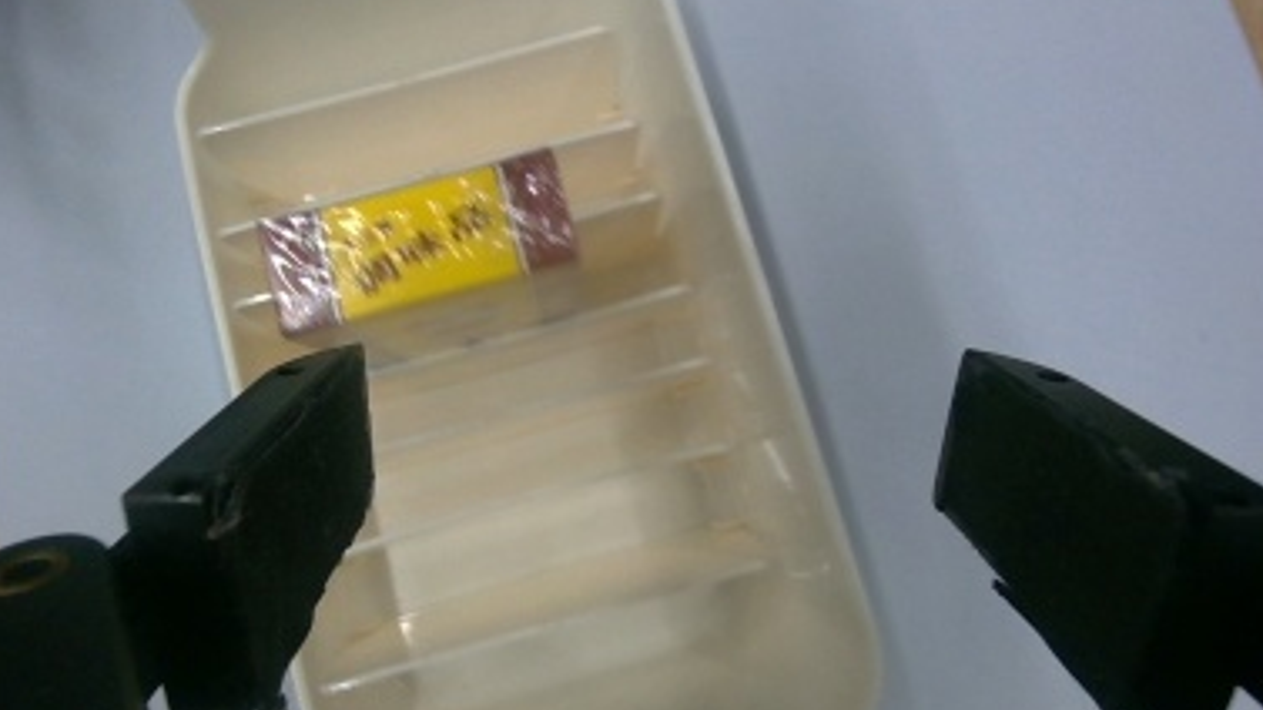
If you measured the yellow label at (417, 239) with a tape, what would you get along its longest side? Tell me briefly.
Best guess, 3.3 cm.
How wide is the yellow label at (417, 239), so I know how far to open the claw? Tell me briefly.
About 2.1 cm across.
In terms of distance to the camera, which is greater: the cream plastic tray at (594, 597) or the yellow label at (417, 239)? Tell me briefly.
Probably the cream plastic tray.
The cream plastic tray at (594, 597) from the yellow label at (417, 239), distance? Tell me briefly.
Estimated: 15.5 cm.
